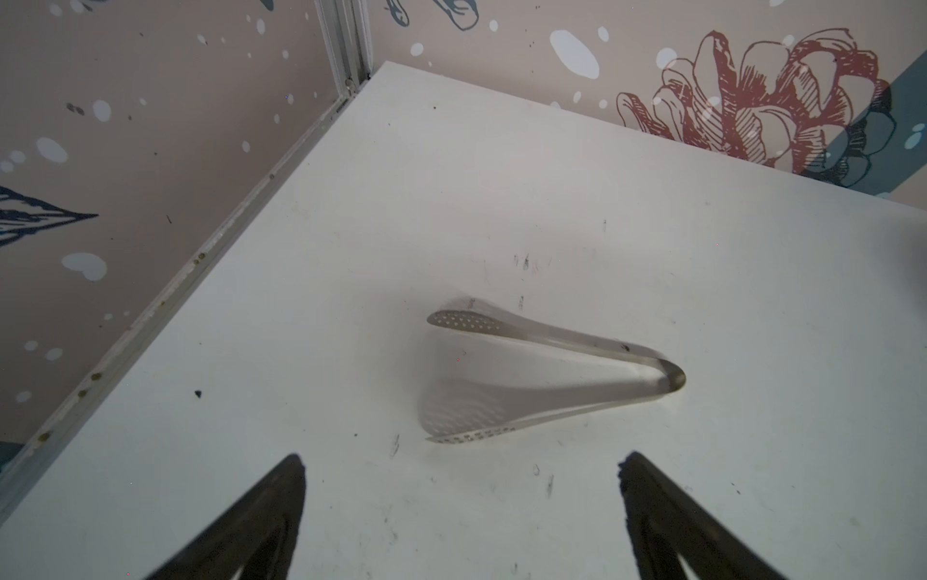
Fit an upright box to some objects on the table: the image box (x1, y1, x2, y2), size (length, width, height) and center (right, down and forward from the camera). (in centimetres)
- metal tongs: [420, 299, 686, 443]; [18.5, 8.8, 1.7]; [6.0, 4.0, 23.4] cm

